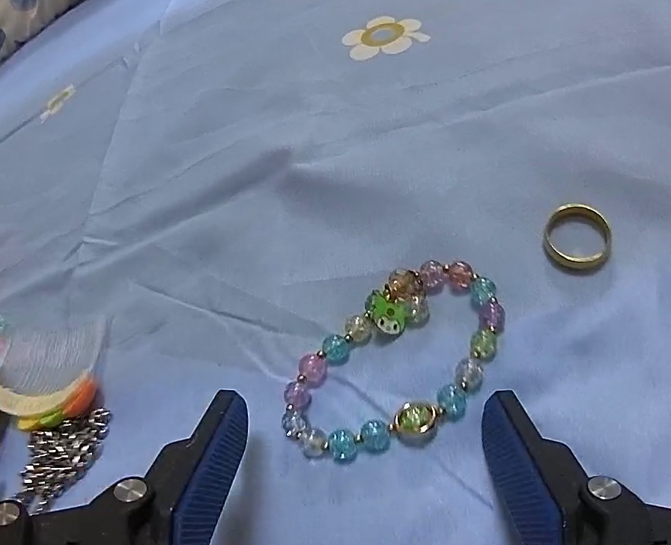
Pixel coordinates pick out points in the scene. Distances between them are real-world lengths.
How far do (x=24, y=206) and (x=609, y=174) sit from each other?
0.36 metres

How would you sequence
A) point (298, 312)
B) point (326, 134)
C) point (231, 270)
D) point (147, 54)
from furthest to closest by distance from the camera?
point (147, 54)
point (326, 134)
point (231, 270)
point (298, 312)

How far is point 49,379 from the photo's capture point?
0.18 meters

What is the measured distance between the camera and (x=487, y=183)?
0.16 m

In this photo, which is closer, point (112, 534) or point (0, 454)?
point (112, 534)

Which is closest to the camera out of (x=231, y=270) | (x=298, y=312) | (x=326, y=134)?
(x=298, y=312)

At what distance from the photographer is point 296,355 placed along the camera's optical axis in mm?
147

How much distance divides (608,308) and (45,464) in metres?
0.22

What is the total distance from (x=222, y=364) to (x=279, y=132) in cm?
11.8

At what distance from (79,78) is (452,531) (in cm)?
48.0

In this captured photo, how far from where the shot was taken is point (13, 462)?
16.1cm

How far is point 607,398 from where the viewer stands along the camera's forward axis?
104 millimetres

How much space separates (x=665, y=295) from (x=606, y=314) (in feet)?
0.07

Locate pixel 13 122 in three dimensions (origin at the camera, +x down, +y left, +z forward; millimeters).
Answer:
(-170, 366, 409)

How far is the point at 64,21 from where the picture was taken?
1.991 ft

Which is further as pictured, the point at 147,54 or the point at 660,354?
the point at 147,54

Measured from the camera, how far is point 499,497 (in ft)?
0.33

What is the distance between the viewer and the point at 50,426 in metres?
0.16

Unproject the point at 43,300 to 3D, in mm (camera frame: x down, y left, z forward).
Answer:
(14, 158, 213)

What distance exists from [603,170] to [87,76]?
17.42 inches

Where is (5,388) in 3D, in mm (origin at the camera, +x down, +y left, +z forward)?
(55, 161, 177)

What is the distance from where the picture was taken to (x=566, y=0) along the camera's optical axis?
0.21 metres

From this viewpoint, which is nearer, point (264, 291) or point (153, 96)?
point (264, 291)
